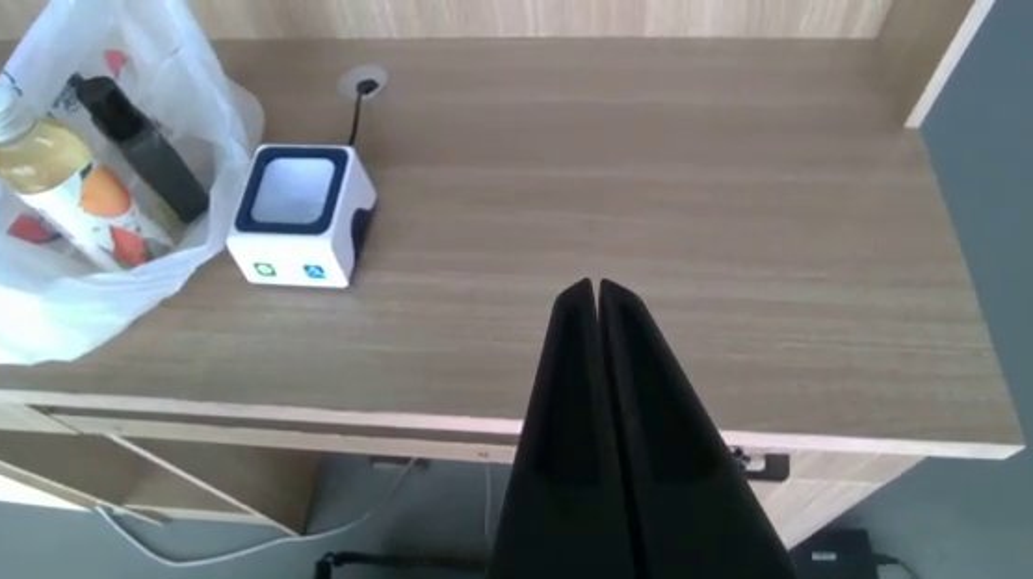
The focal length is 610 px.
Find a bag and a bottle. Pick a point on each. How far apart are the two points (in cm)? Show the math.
Bag: pixel (38, 308), depth ≈ 43.4 cm
Bottle: pixel (38, 158), depth ≈ 43.6 cm
Offset in the image plane ≈ 10.9 cm
Depth offset = 43.6 - 43.4 = 0.2 cm
Total distance = √(offset in the image plane² + depth offset²) = √(10.9² + 0.2²) = 10.9 cm
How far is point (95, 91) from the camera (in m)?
0.490
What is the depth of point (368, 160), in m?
0.614
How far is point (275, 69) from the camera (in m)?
0.704
